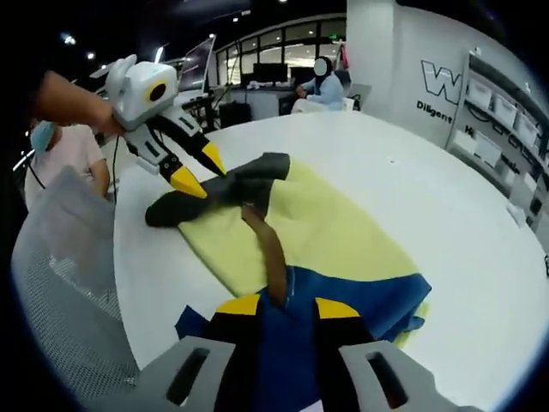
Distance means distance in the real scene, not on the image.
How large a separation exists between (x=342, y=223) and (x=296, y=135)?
35.4 centimetres

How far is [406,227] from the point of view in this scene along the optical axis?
0.229m

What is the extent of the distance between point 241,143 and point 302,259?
362 mm

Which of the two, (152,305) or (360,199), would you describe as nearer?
(152,305)

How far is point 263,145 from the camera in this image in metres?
0.423

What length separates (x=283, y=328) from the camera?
0.416 ft

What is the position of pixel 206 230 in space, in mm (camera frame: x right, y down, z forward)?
(-99, 20, 213)

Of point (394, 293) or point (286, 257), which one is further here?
point (286, 257)

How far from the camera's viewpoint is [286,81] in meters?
2.431

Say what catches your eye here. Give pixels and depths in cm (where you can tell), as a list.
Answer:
- chair (59, 283)
- table (334, 154): 39.3 cm
- brown strip (269, 253): 18.3 cm

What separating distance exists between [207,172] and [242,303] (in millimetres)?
300

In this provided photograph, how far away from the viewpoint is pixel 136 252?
0.184 m

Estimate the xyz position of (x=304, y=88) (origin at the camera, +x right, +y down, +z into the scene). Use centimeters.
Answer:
(23.5, -146.5, 174.3)

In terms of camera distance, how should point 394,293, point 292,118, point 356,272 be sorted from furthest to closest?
point 292,118, point 356,272, point 394,293

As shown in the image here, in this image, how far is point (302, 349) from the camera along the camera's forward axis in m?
0.111

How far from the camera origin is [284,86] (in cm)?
225.4

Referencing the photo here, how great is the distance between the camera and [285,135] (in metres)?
0.481

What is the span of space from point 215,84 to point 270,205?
6.895 m
